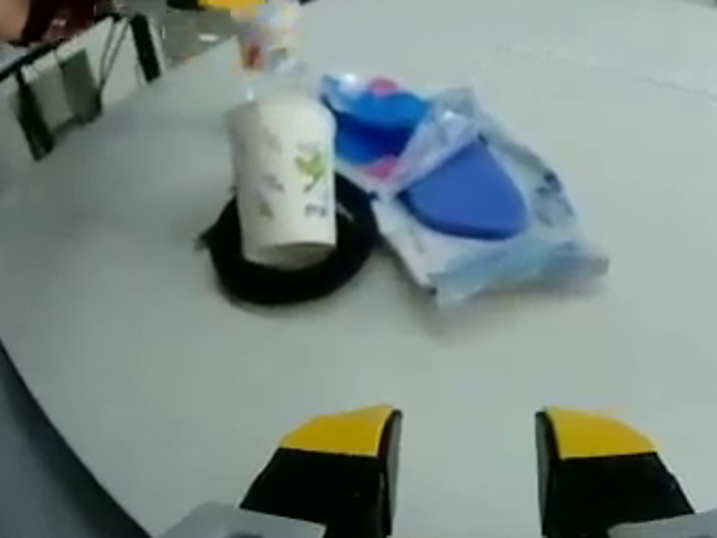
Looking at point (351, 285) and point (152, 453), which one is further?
point (351, 285)

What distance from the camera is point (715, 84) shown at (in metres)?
0.38

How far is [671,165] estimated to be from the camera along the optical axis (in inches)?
11.57

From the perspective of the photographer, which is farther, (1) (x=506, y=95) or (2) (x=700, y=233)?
(1) (x=506, y=95)

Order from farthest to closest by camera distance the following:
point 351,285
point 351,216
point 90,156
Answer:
1. point 90,156
2. point 351,216
3. point 351,285

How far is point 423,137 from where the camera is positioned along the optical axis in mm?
275

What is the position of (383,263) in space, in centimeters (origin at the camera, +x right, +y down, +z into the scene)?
(1.5, -0.3, 27.1)

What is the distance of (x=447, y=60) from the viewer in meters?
0.48

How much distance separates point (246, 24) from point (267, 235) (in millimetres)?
209

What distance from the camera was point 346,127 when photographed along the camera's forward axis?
0.33 metres

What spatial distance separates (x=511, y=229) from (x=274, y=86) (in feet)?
0.80

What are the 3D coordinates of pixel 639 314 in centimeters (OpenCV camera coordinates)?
(15.1, 3.0, 21.3)

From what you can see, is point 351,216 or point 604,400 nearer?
point 604,400

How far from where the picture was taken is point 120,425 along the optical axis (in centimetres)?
21.6

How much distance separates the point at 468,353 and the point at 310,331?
85mm

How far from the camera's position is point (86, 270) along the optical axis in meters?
0.31

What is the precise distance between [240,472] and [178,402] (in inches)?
2.17

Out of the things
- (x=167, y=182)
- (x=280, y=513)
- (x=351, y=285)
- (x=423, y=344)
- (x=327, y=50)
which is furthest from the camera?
(x=327, y=50)

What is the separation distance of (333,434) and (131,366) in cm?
19.8

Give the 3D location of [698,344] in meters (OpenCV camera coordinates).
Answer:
(0.177, 0.049, 0.190)

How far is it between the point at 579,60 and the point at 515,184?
0.29 m

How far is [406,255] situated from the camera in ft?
0.82

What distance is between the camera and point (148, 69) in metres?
0.67
